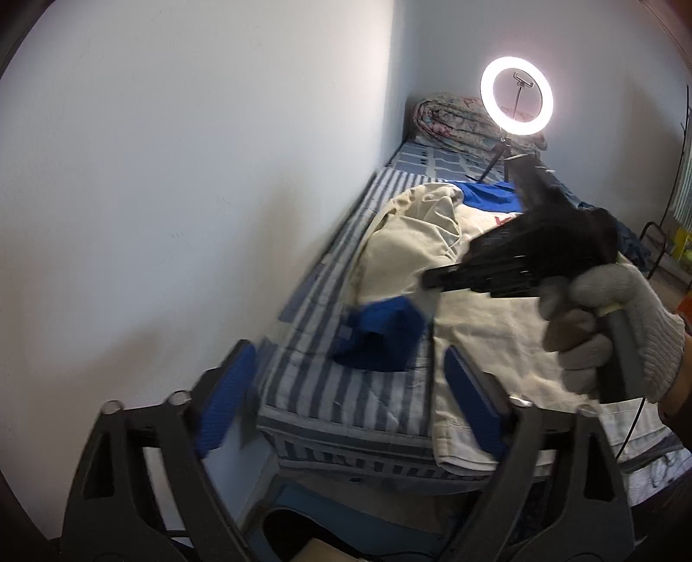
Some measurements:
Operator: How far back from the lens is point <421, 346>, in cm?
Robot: Close to 30.0cm.
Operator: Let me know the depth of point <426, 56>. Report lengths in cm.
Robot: Around 126.0cm.
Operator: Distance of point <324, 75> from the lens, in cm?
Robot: 29.8cm, roughly.
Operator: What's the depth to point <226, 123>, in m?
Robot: 0.171m or so.
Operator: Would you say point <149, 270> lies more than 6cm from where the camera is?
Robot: Yes.
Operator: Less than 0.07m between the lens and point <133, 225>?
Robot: No.
